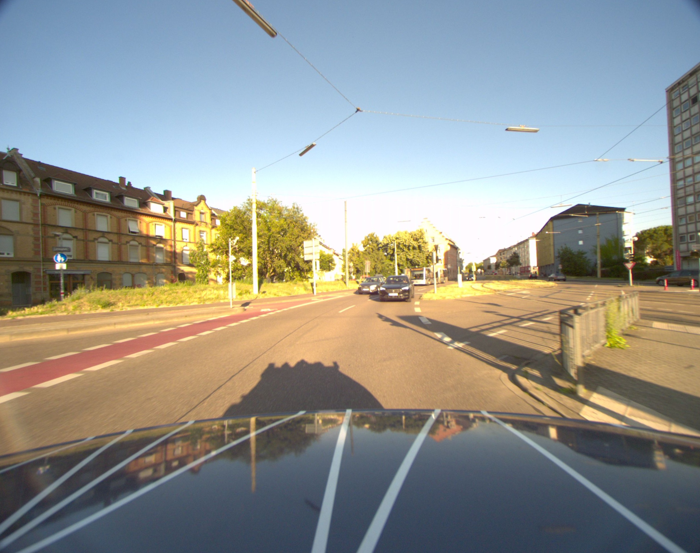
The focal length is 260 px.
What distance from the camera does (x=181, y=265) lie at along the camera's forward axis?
38.8 m

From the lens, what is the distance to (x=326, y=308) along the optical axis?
554 inches

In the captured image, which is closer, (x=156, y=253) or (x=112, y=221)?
(x=112, y=221)

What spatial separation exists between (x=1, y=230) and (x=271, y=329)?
3427 centimetres

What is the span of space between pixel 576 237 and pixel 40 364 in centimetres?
8703

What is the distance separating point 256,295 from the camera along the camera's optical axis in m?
19.8

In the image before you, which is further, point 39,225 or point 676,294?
point 39,225

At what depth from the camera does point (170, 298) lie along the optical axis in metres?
15.2

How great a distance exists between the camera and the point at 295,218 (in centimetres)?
3278

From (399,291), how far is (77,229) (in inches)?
1405

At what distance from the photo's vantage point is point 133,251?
110 feet

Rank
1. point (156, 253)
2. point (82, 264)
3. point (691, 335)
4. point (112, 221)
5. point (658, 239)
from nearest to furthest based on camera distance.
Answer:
point (691, 335) → point (82, 264) → point (112, 221) → point (156, 253) → point (658, 239)

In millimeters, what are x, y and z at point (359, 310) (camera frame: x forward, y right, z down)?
(12866, 477, 1672)

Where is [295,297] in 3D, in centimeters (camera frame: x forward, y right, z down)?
(2054, -432, 166)

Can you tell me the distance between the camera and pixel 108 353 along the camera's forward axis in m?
6.01

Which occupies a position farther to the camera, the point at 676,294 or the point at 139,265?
the point at 139,265

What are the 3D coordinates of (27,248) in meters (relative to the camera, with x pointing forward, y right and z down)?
(25.48, -31.38, -2.70)

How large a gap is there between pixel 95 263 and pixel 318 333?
35831mm

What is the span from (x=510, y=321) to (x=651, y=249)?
7919cm

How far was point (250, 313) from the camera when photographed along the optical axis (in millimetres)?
12360

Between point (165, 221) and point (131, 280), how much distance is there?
926 centimetres

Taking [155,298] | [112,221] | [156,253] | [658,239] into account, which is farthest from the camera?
[658,239]

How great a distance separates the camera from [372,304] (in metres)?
15.5
